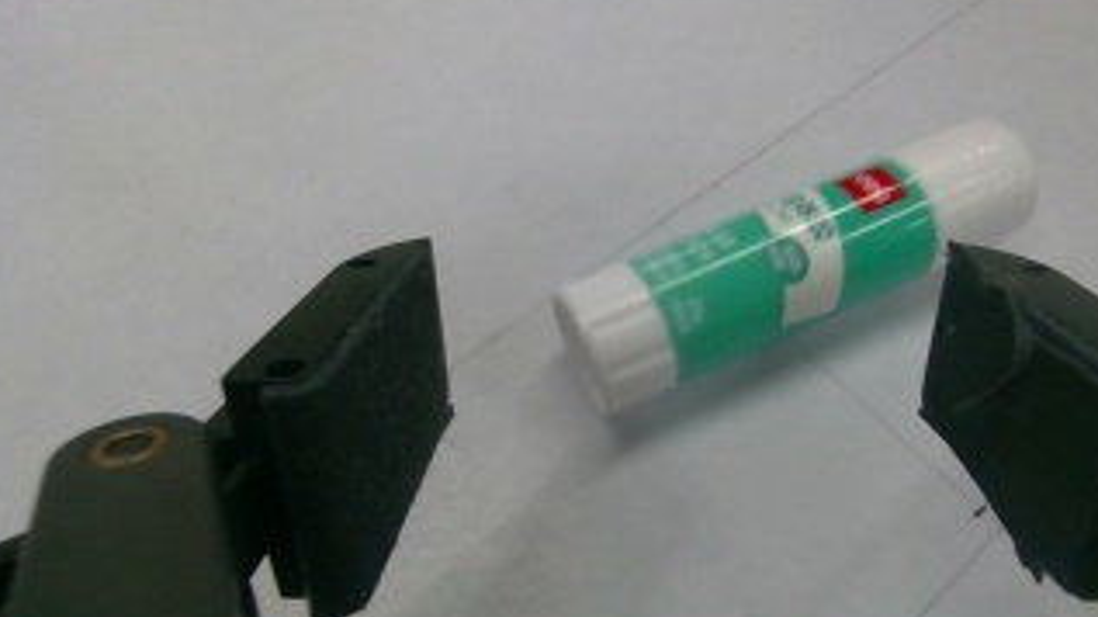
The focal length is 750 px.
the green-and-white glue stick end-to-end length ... 9.8 cm
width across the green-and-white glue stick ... 2.2 cm
